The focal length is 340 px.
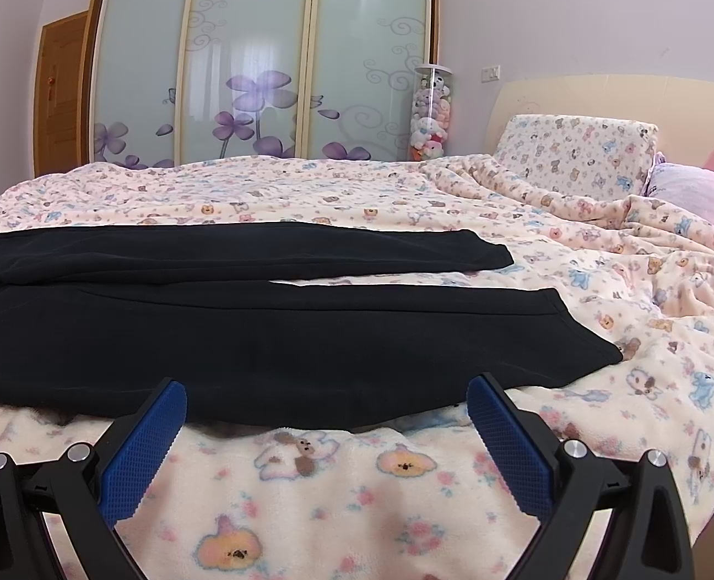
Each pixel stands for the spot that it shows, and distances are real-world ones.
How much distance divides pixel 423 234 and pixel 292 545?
48.7cm

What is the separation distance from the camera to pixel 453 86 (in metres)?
1.851

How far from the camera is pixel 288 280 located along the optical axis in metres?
0.349

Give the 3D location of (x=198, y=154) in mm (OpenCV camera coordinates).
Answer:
(-1047, -906, 1961)

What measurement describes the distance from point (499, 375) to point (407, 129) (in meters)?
2.320

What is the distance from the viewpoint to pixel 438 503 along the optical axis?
4.99 inches

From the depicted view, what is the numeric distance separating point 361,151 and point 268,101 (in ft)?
2.368

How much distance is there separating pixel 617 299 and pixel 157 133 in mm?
2477

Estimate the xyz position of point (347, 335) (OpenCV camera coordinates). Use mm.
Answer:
(-7, 35, 260)

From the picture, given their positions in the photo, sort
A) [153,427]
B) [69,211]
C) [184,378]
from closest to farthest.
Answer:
[153,427] < [184,378] < [69,211]

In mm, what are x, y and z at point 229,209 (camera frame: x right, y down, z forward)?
(-225, -143, 562)

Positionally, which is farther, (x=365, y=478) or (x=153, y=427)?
(x=365, y=478)

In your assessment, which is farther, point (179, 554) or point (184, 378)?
point (184, 378)

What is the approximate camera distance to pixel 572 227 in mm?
568

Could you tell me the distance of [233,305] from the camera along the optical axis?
0.282 meters

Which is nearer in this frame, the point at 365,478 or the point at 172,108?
the point at 365,478

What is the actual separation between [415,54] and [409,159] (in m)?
0.829

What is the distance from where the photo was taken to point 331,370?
0.221 m

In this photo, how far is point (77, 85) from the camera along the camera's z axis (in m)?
1.438

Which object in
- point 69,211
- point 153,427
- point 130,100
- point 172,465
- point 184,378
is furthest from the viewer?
point 130,100

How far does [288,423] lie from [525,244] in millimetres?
482

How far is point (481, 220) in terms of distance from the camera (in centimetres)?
60.8

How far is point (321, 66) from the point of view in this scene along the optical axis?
6.196 feet
